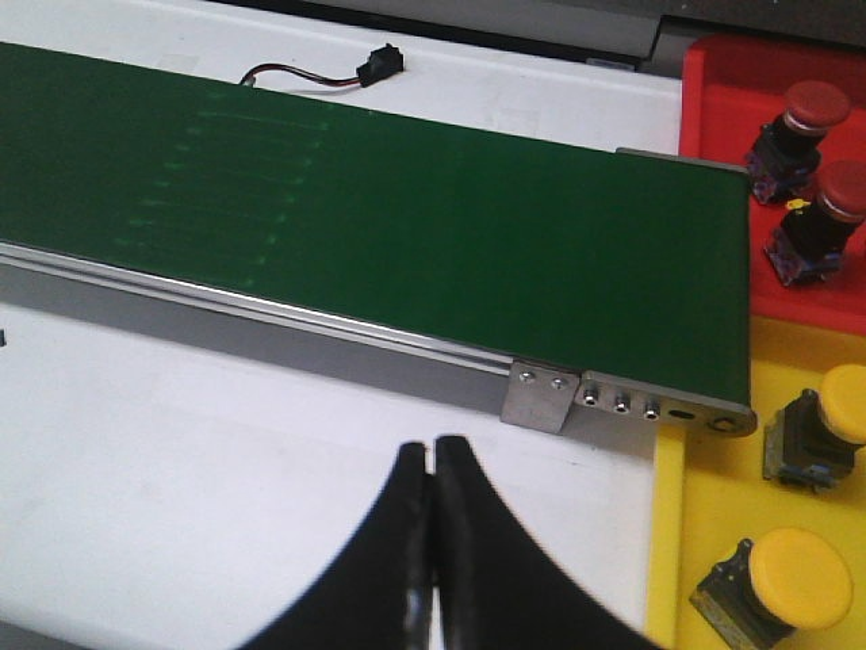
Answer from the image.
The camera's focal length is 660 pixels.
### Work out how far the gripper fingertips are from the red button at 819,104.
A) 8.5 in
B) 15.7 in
B) 15.7 in

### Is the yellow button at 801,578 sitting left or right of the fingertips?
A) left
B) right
B) right

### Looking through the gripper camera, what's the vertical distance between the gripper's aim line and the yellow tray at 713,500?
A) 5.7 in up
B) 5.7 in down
B) 5.7 in down

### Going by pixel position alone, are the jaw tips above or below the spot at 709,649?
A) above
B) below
A) above

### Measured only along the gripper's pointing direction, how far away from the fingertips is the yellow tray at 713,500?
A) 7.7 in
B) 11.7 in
A) 7.7 in

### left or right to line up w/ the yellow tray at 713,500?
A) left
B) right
B) right

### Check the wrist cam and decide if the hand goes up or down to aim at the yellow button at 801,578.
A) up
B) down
B) down

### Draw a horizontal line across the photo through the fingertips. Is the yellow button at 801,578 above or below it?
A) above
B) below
B) below

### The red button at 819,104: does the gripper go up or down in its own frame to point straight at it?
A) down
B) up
B) up

